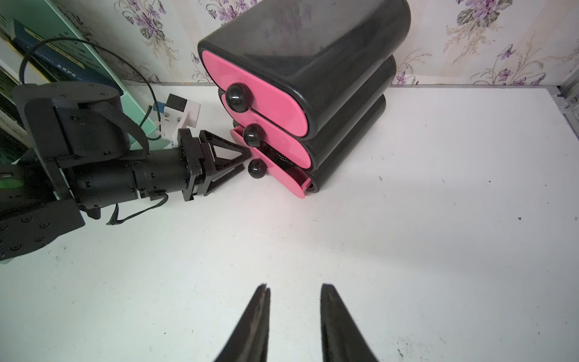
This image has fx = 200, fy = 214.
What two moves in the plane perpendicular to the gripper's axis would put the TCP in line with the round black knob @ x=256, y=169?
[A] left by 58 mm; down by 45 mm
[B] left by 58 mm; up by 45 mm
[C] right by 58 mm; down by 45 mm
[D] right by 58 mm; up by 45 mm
[A]
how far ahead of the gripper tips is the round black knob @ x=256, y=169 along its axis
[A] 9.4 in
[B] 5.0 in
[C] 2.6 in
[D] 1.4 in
[A]
